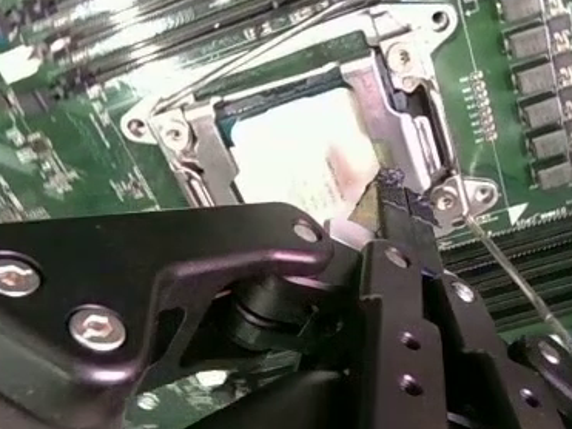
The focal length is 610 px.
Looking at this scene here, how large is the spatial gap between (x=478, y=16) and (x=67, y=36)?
11.3cm

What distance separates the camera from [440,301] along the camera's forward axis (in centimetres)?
11.5

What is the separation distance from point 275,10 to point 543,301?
130mm

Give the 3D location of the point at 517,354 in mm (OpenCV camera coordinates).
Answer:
(43, 26, 109)

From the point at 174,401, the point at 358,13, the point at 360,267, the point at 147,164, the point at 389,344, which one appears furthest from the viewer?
the point at 174,401

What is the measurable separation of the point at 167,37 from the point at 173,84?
1.3cm

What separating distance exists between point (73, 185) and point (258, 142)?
0.213ft

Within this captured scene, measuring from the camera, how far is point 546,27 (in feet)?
0.528

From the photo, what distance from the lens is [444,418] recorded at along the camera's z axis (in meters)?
0.076

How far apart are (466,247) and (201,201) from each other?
0.088 metres

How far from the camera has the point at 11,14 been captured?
167 mm

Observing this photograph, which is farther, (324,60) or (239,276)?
(324,60)

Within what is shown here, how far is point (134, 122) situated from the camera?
192mm

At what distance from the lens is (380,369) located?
0.260ft

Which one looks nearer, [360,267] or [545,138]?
[360,267]

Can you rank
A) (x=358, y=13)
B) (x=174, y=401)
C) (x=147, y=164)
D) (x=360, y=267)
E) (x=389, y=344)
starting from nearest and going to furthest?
(x=389, y=344), (x=360, y=267), (x=358, y=13), (x=147, y=164), (x=174, y=401)

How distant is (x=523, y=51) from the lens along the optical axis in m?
0.163

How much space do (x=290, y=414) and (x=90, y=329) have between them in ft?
0.086

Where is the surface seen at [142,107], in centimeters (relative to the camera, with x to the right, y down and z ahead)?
(-4.2, -3.1, 18.8)

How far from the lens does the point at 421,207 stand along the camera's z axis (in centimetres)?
15.2

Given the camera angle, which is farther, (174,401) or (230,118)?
(174,401)

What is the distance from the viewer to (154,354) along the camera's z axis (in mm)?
96

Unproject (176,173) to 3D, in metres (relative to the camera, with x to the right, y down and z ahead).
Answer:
(-0.033, -0.012, 0.193)
